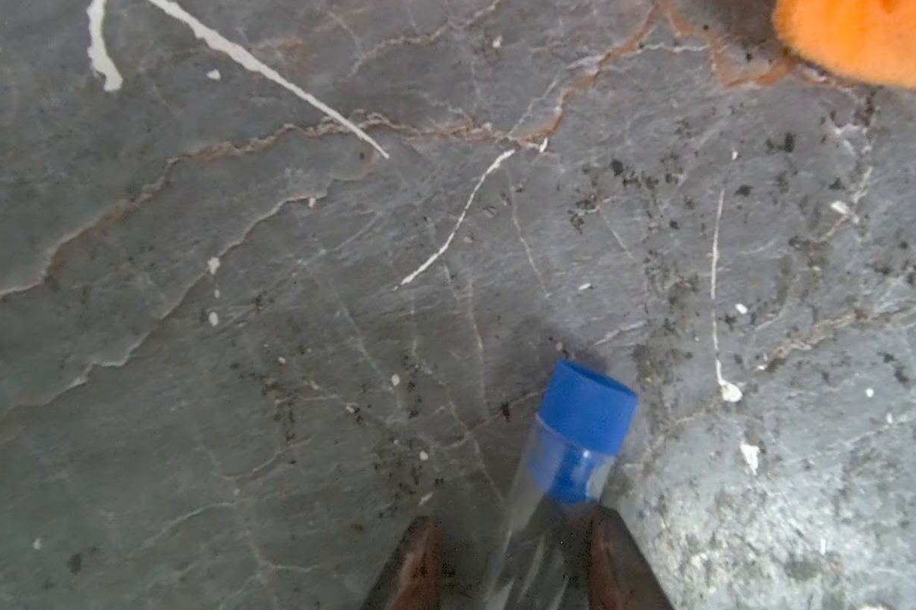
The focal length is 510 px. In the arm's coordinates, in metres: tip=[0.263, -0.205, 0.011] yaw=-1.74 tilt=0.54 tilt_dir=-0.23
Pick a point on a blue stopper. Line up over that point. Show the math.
Blue stopper: pixel (587, 409)
Going straight down, the gripper lands at: (514, 547)
Error right in the picture ≈ 0.012 m
Error up in the picture ≈ 0.025 m
Picture right, in the arm's axes = (cos(yaw), sin(yaw)) = (cos(-1.74), sin(-1.74)) = (-0.168, -0.986)
Picture up, in the arm's axes = (-sin(yaw), cos(yaw)) = (0.986, -0.168)
Move = error right * picture right + error up * picture up = 0.012 * (-0.168, -0.986) + 0.025 * (0.986, -0.168) = (0.023, -0.016) m
Target = tip + move = (0.263, -0.205) + (0.023, -0.016) = (0.286, -0.221) m
Distance to move = sqrt(0.023^2 + (-0.016)^2) = 0.028 m
Lined up already (within 0.02 m)? 0.028 >= 0.02, so no
